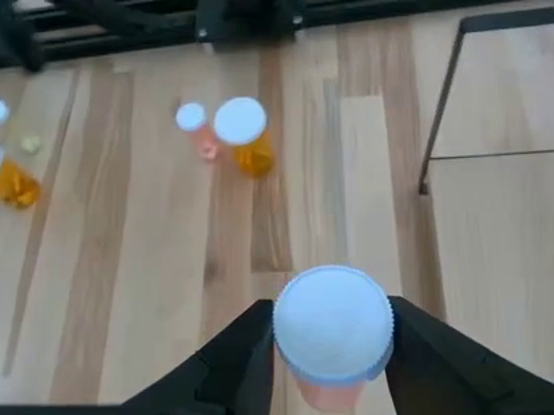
The breadth of the pinkish white-capped bottle is about 1.0 in.
